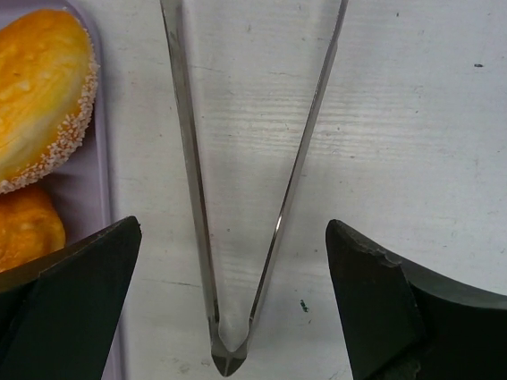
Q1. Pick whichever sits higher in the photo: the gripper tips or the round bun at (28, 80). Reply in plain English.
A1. In the photo, the round bun at (28, 80) appears higher than the gripper tips.

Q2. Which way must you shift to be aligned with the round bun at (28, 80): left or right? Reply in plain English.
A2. The lateral correction needed for the round bun at (28, 80) is to the left.

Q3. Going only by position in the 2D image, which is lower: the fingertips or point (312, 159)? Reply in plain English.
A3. The fingertips are lower in the 2D image.

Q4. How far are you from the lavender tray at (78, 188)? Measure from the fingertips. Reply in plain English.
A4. The lavender tray at (78, 188) lies roughly 12.6 centimeters from the fingertips.

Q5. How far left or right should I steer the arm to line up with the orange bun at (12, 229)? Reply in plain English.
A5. Measured sideways from the fingers, the position of the orange bun at (12, 229) is 10.7 centimeters to the left.

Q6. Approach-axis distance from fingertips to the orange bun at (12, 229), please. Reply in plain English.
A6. For the fingertips to be even with the orange bun at (12, 229), the arm must advance 0.9 centimeters.

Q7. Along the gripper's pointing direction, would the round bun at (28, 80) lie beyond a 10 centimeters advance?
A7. No.

